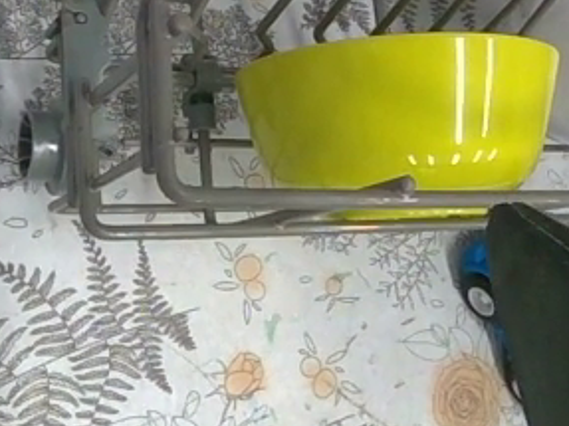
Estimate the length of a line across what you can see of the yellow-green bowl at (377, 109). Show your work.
True size ≈ 9.9 cm
Opposite edges: (244, 110), (548, 110)
Size in pixels = 548 - 244 = 304 px
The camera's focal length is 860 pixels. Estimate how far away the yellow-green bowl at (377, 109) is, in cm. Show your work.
Depth = focal length · true size / size in pixels = 860 · 9.9 / 304 = 28.0 cm
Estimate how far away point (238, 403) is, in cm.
35.0
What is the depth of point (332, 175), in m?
0.27
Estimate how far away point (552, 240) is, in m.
0.12
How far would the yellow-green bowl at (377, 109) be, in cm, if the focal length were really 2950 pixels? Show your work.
Depth = focal length · true size / size in pixels = 2950 · 9.9 / 304 = 96.1 cm
